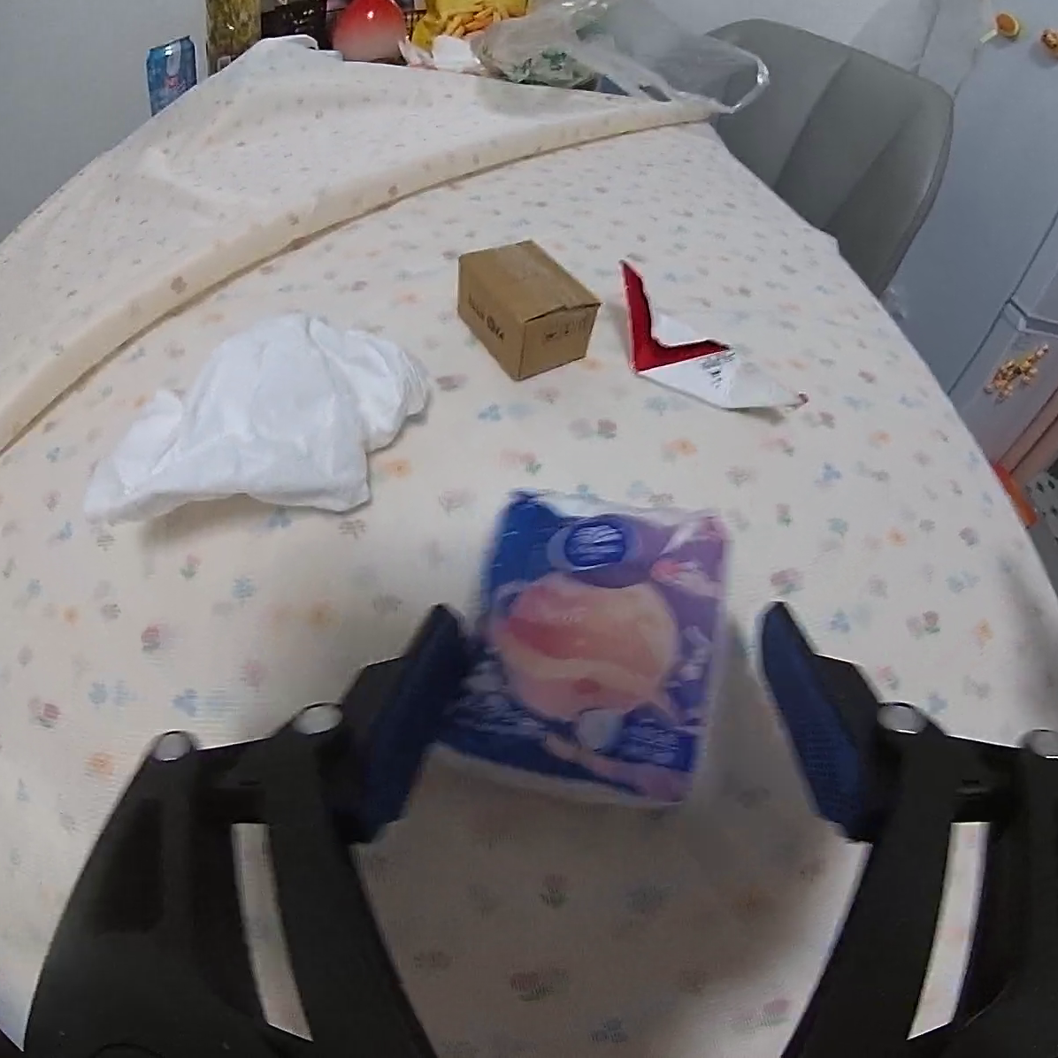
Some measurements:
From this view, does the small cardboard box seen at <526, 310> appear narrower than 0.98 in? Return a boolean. False
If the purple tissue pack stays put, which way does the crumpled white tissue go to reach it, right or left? Right.
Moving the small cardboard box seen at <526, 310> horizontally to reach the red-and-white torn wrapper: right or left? Right.
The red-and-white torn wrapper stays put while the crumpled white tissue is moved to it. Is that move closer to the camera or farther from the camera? Farther.
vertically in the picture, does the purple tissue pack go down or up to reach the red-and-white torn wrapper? Up.
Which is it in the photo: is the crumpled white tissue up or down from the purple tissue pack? Up.
